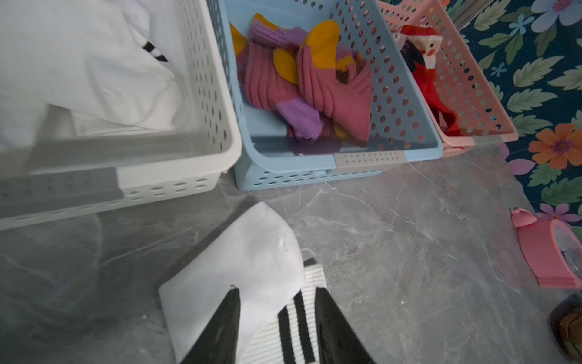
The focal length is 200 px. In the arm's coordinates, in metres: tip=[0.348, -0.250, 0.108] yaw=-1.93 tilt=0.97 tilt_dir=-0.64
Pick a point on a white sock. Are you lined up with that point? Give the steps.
White sock: at (245, 258)
Spot straight below the gripper: (240, 293)
Gap right in the picture: about 0.000 m
Gap up in the picture: about 0.025 m
Picture right, in the arm's axes = (cos(yaw), sin(yaw)) = (cos(-1.93), sin(-1.93)) = (-0.352, -0.936)
Picture up, in the arm's axes = (-sin(yaw), cos(yaw)) = (0.936, -0.352)
Move = gap right * picture right + gap up * picture up = 0.000 * (-0.352, -0.936) + 0.025 * (0.936, -0.352) = (0.023, -0.009) m
Goal = tip + move = (0.348, -0.250) + (0.023, -0.009) = (0.371, -0.259) m
Distance to move = sqrt(0.023^2 + (-0.009)^2) = 0.025 m
Lined up (within 0.02 m)? 0.025 >= 0.02, so no
